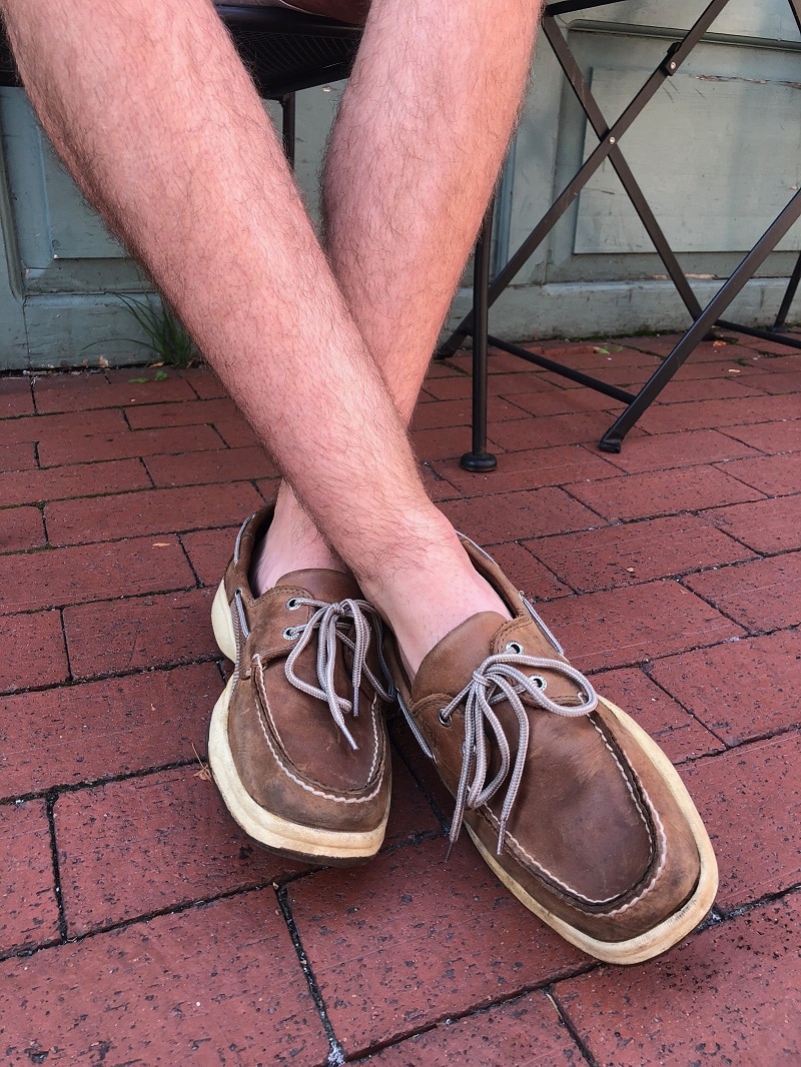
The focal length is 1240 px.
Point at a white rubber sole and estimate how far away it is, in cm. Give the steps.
Location: (249, 807)
Edge pixels: (214, 596), (319, 862)
Apparent size = √((319 - 214)² + (862 - 596)²) = 286 px
Real size ≈ 14.5 cm
Depth = focal length · real size / apparent size = 1240 · 14.5 / 286 = 62.9 cm
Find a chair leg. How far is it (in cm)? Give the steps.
Location: (480, 349)
Edge pixels: (478, 468), (493, 199)
Apparent size = √((493 - 478)² + (468 - 199)²) = 269 px
Real size ≈ 24.7 cm
Depth = focal length · real size / apparent size = 1240 · 24.7 / 269 = 113.9 cm
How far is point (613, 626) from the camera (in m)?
0.859
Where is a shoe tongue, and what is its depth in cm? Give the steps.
Location: (458, 657)
Edge pixels: (414, 700), (499, 615)
Apparent size = √((499 - 414)² + (700 - 615)²) = 120 px
Real size ≈ 6.3 cm
Depth = focal length · real size / apparent size = 1240 · 6.3 / 120 = 65.1 cm
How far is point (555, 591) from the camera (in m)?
0.910
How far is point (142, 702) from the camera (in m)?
0.761
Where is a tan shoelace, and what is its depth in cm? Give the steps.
Location: (486, 721)
Edge pixels: (452, 844), (540, 657)
Apparent size = √((540 - 452)² + (844 - 657)²) = 207 px
Real size ≈ 10.5 cm
Depth = focal length · real size / apparent size = 1240 · 10.5 / 207 = 62.9 cm
